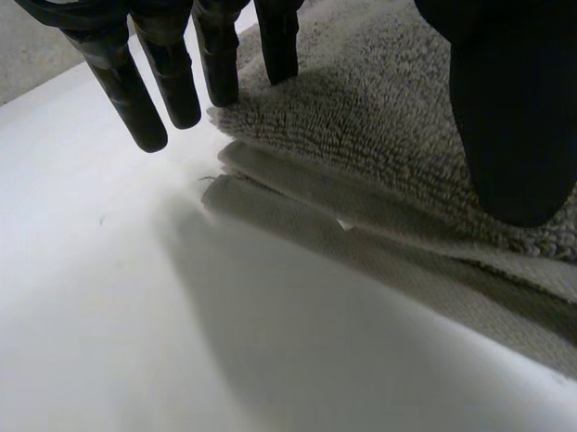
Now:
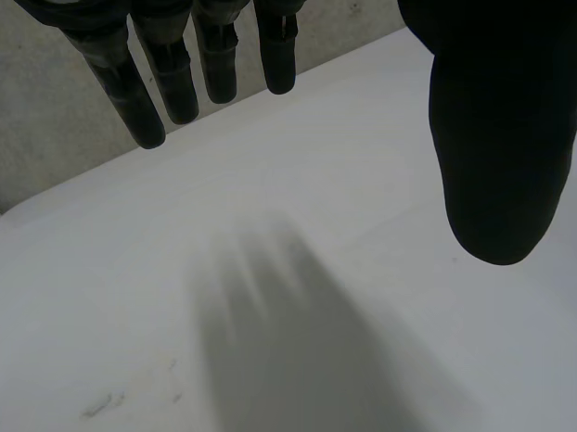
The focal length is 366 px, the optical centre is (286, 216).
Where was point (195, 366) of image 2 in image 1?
out of view
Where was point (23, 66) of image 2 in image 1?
out of view
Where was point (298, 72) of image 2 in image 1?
hidden
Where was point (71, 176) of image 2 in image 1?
out of view
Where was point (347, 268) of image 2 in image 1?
[154, 234]
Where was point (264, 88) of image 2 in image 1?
hidden
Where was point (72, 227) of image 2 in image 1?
out of view
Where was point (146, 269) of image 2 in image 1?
out of view
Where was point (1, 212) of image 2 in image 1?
out of view
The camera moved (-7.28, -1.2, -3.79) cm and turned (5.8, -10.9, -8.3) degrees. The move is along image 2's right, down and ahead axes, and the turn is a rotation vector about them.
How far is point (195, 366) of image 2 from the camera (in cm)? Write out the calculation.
In image 1: out of view, so can't triangulate
Estimated depth ≈ 21.1 cm
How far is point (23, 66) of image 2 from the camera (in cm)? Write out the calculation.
In image 1: out of view, so can't triangulate
Estimated depth ≈ 59.1 cm
